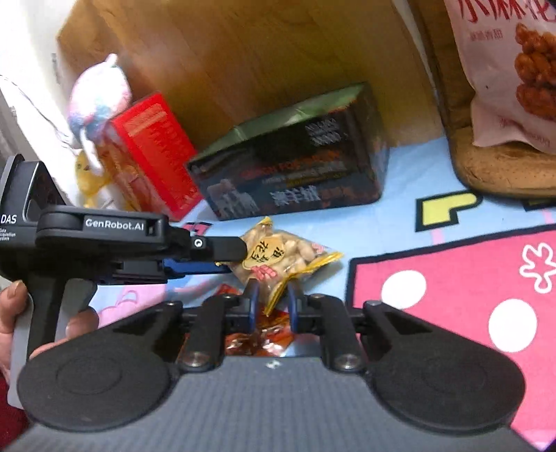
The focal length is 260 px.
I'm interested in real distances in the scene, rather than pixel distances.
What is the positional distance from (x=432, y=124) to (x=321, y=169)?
0.170m

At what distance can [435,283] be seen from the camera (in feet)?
0.394

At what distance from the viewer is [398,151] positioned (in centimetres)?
25.9

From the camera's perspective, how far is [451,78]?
0.195 meters

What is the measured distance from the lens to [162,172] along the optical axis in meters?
0.372

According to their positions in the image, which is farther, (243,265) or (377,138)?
(377,138)

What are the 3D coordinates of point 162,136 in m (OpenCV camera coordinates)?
(-0.170, -0.137, 0.366)

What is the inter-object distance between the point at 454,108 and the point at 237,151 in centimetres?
24.4

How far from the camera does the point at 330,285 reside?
0.516 feet

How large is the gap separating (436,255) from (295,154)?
134 millimetres

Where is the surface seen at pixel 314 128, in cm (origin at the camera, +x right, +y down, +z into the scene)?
(3.3, -7.2, 18.6)

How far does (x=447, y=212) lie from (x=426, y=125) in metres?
0.157

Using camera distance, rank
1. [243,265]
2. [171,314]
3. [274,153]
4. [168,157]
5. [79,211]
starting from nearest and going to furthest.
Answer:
[171,314], [79,211], [243,265], [274,153], [168,157]

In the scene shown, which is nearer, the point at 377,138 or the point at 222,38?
the point at 377,138

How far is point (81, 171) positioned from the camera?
45.4 cm

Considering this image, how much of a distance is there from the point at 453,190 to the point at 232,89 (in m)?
0.310

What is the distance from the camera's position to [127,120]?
0.321 meters

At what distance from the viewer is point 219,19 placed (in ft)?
0.830

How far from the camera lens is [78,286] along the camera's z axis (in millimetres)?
134

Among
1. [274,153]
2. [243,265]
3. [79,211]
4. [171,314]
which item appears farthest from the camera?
[274,153]

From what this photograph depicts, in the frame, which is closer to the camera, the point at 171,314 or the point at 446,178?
the point at 171,314

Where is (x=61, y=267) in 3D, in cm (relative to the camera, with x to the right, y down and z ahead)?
(-13.3, 2.8, 12.3)

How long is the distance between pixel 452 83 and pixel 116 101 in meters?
0.501
